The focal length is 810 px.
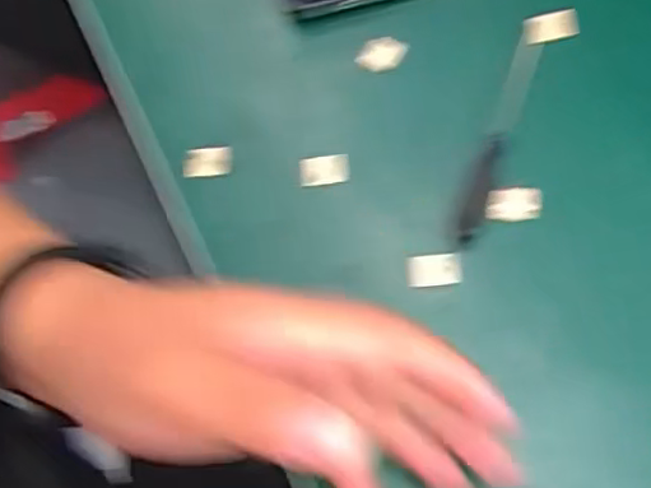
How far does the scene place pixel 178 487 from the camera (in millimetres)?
505

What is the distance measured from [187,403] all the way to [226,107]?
0.748 ft

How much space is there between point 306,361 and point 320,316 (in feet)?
0.05

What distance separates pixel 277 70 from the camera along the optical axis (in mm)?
441

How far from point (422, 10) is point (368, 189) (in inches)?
4.24

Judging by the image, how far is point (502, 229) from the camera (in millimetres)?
395

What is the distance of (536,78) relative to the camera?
41.2 cm

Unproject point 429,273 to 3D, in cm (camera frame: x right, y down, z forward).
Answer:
(5.1, 1.4, 39.3)

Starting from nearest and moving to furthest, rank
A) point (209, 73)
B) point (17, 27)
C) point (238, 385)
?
1. point (238, 385)
2. point (209, 73)
3. point (17, 27)

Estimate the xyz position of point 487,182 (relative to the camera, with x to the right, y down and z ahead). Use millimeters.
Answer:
(81, -30, 396)

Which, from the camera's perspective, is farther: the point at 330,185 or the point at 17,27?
the point at 17,27

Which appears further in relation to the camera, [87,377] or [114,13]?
[114,13]

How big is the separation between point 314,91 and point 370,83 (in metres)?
0.03

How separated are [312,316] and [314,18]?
0.22 m

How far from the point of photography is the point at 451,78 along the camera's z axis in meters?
0.42

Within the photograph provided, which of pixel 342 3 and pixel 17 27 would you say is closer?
pixel 342 3

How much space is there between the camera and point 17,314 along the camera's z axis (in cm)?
29.4

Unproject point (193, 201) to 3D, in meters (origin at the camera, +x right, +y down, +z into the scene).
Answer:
(-0.068, -0.022, 0.422)

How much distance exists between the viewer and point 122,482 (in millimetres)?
505

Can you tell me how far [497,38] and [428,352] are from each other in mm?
214

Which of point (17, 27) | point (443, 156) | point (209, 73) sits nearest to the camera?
point (443, 156)

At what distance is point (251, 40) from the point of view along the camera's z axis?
451mm

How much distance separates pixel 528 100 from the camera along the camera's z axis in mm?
407
